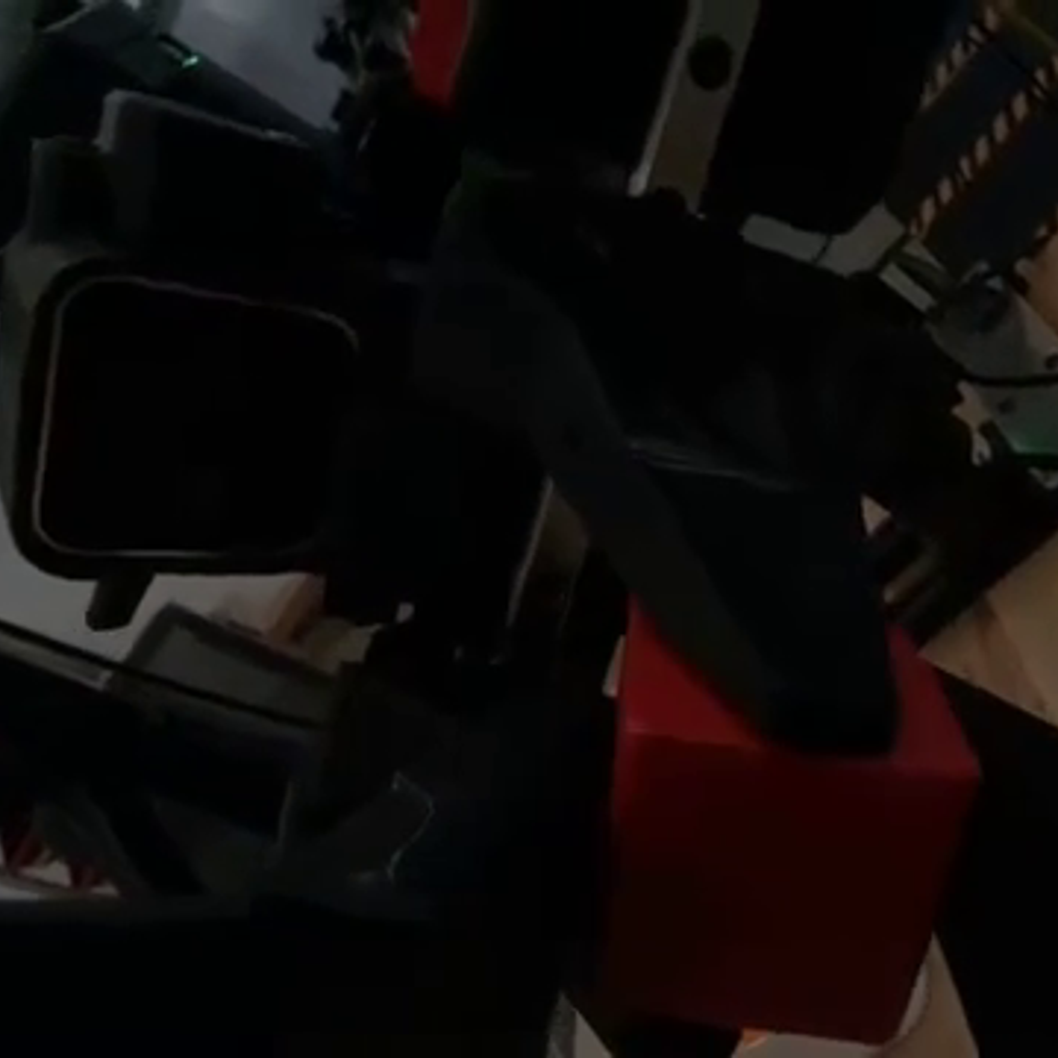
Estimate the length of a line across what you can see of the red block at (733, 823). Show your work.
Actual size: about 3.0 cm
Opposite edges: (612, 813), (957, 844)
Size in the image = sqrt((957 - 612)^2 + (844 - 813)^2) = 346 px
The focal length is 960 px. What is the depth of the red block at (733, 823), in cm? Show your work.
Distance = focal length * actual size / size in the image = 960 * 3.0 / 346 = 8.3 cm
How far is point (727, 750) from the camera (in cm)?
7.9
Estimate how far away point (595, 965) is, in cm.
8.9
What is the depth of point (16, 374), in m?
0.133
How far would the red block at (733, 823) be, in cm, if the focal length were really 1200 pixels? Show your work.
Distance = focal length * actual size / size in the image = 1200 * 3.0 / 346 = 10.4 cm
